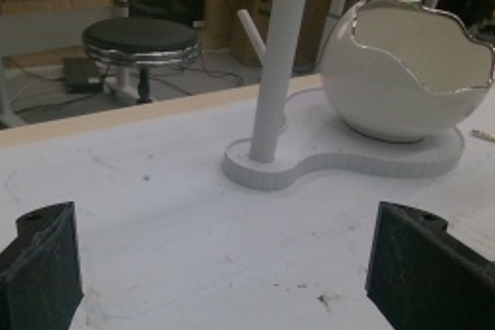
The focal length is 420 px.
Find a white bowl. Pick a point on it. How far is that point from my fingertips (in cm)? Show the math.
Where the fingertips would meet: pixel (223, 252), depth ≈ 11.4 cm
White bowl: pixel (421, 94), depth ≈ 30.9 cm
Forward = object depth − fingertip depth = 30.9 − 11.4 = 19.5 cm
Right of the fingertips ≈ 16.4 cm
Down from the fingertips ≈ -10.4 cm
Distance = √(forward² + right² + down²) = √(19.5² + 16.4² + (-10.4)²) = 27.5 cm
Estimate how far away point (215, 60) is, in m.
2.753
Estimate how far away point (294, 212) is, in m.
0.295
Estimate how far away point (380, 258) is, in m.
0.102
